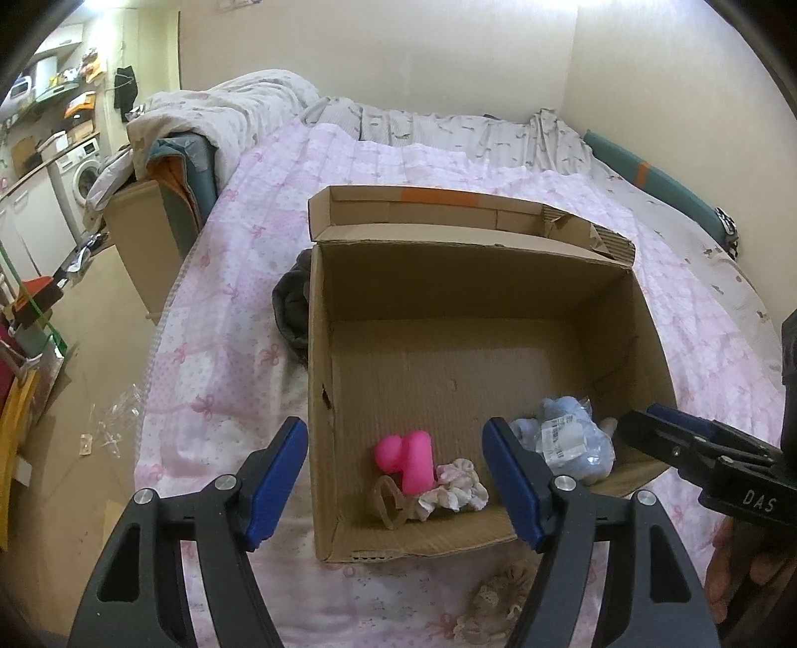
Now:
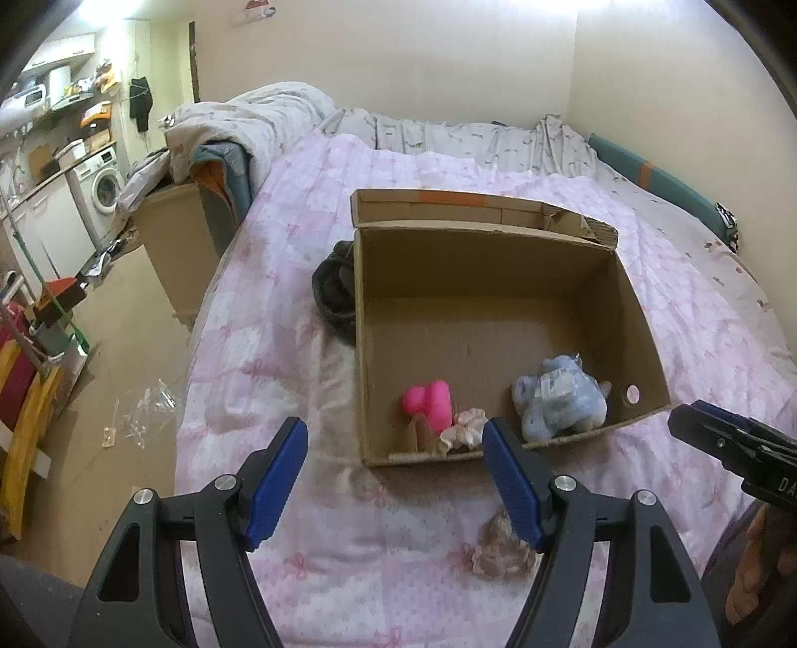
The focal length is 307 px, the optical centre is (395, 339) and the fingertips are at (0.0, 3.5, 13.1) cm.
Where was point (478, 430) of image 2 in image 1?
[465, 490]
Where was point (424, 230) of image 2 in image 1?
[405, 246]
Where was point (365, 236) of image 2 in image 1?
[325, 252]
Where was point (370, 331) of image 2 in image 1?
[338, 363]
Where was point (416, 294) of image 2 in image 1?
[393, 316]
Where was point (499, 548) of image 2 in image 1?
[483, 620]
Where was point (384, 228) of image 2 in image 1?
[349, 242]
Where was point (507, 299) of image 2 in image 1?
[501, 321]
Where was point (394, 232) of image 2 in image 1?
[360, 248]
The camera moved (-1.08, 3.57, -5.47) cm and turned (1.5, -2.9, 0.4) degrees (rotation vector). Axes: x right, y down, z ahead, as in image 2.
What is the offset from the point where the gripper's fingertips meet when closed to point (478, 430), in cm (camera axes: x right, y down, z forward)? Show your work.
In image 1: (465, 490)
Lens distortion: too large to triangulate
Depth by eye ≈ 24.8 cm
Right of the camera ≈ 7.1 cm
Down from the camera ≈ 7.8 cm
Offset = (right, down, depth) - fingertips = (7.1, 7.8, 24.8) - (0.0, 3.5, 13.1) = (7.1, 4.3, 11.7) cm
Between the fingers? no
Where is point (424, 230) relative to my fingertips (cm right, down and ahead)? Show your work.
In image 1: (405, 246)
Lens distortion: too large to triangulate
Depth by eye ≈ 24.7 cm
Right of the camera ≈ 2.5 cm
Down from the camera ≈ -9.2 cm
Offset = (right, down, depth) - fingertips = (2.5, -9.2, 24.7) - (0.0, 3.5, 13.1) = (2.5, -12.7, 11.6) cm
Between the fingers? no
